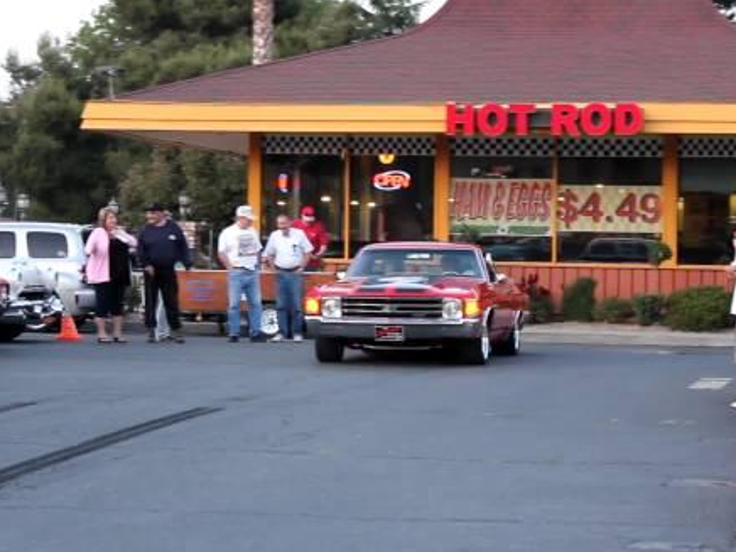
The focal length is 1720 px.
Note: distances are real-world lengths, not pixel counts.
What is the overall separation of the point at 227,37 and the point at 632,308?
99.1 ft

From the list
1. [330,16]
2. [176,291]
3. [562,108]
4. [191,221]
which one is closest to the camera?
[176,291]

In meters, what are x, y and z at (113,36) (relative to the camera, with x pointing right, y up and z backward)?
(-8.42, 7.95, -56.98)

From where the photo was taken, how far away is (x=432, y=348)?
20.1 meters

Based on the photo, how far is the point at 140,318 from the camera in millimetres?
27611

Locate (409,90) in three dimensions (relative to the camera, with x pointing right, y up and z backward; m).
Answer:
(0.71, 3.18, -29.54)

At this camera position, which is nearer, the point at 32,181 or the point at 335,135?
the point at 335,135

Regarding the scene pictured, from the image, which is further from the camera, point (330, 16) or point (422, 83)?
point (330, 16)

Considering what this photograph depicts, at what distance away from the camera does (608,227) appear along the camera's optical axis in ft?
97.5

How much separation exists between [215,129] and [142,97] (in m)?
1.50

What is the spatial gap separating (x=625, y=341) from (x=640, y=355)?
3.43 metres

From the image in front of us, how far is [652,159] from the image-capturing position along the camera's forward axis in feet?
97.2

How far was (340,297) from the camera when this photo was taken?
18920 millimetres

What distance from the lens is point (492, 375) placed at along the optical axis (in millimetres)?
17944

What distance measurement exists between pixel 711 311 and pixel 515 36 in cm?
806

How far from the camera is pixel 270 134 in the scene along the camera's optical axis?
99.5ft

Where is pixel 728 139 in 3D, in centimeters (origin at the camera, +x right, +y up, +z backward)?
(606, 230, -2919)

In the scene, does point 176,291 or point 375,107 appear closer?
point 176,291

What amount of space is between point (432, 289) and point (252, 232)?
183 inches

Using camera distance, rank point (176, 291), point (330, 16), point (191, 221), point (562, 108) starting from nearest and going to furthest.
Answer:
1. point (176, 291)
2. point (562, 108)
3. point (191, 221)
4. point (330, 16)

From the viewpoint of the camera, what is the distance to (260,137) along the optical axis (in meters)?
30.3

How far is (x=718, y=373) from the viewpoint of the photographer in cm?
1900

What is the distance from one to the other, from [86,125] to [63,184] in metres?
23.2
